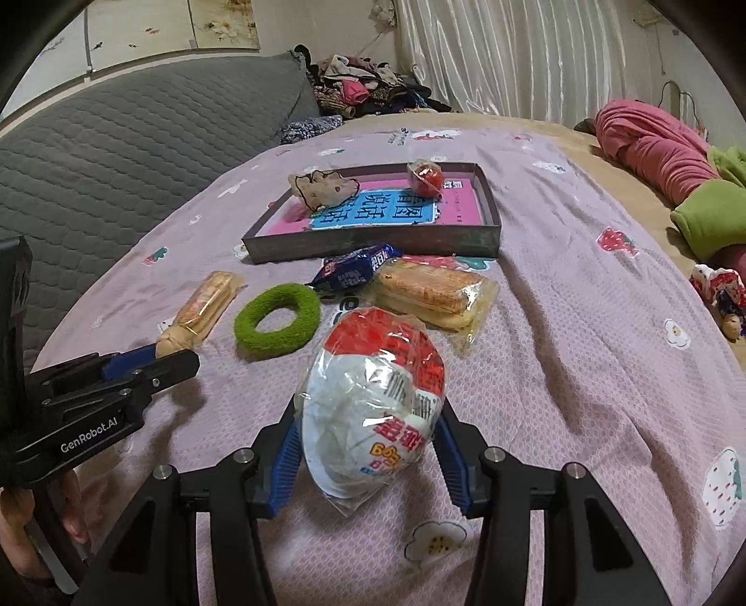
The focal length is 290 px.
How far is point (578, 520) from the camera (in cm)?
4.3
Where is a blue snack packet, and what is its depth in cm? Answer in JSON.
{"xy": [350, 270], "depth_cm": 22.8}
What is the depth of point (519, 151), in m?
0.503
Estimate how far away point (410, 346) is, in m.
0.102
